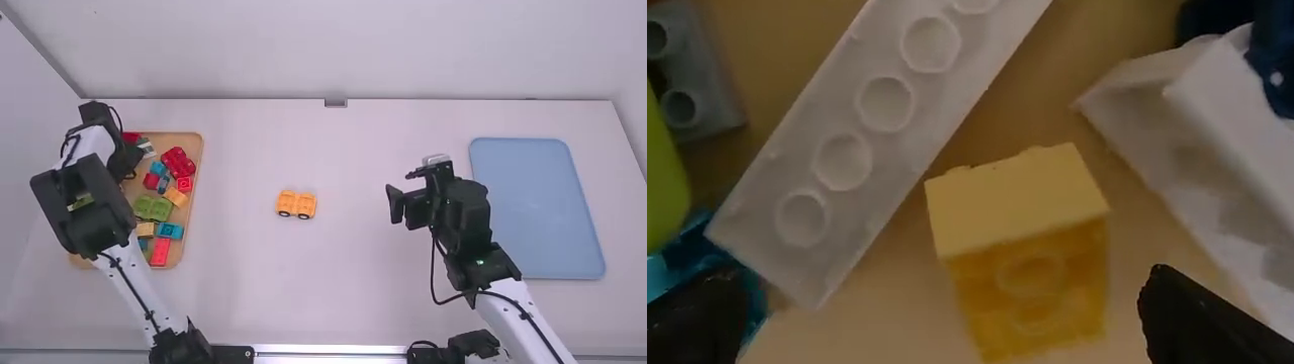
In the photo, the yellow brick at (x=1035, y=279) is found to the right of the gripper.
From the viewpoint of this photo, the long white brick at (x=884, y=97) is 108 mm away.
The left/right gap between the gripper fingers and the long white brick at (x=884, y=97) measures 12 mm left.
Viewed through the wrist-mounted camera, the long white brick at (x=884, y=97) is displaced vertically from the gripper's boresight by 29 mm up.
